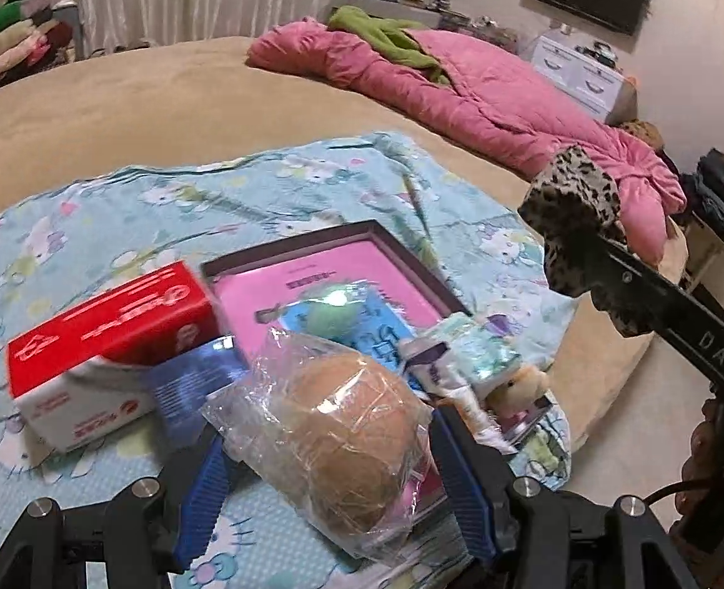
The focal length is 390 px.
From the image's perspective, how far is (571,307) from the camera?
18.00 inches

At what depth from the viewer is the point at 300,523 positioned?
24.9 cm

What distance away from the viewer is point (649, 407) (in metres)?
1.05

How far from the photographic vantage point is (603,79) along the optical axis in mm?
1473

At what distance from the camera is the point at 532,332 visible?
41.6 cm

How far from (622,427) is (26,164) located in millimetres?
1697

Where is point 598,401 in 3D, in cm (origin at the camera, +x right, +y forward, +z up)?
(29.4, 39.5, -12.6)

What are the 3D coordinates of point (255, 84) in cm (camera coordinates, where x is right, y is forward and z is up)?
(-27.9, 90.5, 57.5)

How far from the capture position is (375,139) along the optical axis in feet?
2.35

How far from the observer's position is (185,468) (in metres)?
0.08

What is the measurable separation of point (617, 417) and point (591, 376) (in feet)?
2.77

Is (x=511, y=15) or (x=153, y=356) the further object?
(x=511, y=15)

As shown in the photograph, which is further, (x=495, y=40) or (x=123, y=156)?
(x=495, y=40)

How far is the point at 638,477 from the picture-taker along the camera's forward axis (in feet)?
2.79

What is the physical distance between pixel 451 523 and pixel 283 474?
225mm

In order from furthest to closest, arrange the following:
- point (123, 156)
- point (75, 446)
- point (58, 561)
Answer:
1. point (123, 156)
2. point (75, 446)
3. point (58, 561)

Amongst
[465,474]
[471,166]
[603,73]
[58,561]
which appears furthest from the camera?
[603,73]

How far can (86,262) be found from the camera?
0.38 m

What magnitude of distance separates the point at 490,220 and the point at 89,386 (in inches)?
22.20

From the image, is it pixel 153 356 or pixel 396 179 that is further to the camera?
pixel 396 179

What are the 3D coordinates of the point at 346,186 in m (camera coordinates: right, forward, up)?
(-0.023, 0.585, 0.169)

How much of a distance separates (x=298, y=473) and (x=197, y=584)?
202mm

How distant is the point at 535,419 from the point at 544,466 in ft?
0.16
